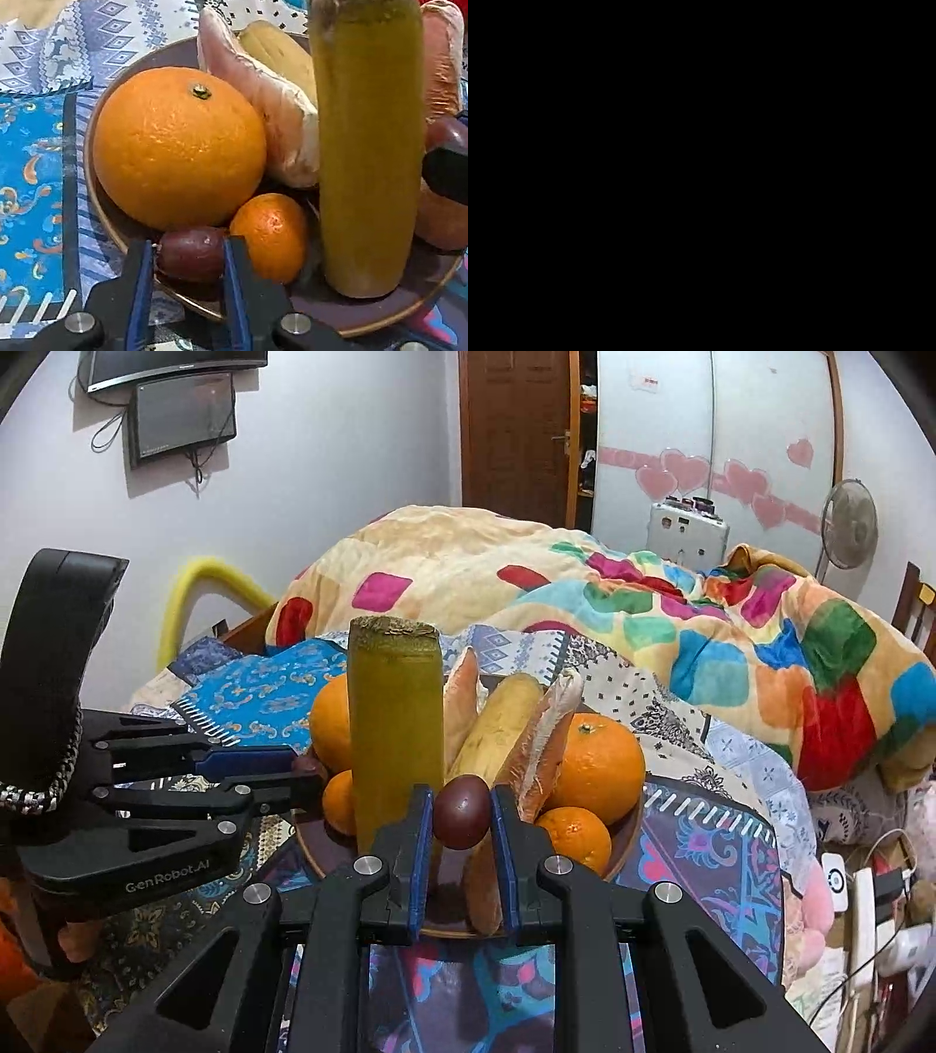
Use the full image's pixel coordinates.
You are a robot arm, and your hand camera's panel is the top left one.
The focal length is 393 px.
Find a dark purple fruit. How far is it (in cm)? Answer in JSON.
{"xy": [192, 254], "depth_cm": 12.3}
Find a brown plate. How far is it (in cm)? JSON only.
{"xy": [380, 312], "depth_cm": 12.3}
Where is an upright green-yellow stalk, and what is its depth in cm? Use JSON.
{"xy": [370, 139], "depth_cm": 10.1}
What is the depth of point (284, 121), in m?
0.14
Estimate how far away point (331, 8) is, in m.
0.09
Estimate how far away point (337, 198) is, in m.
0.12
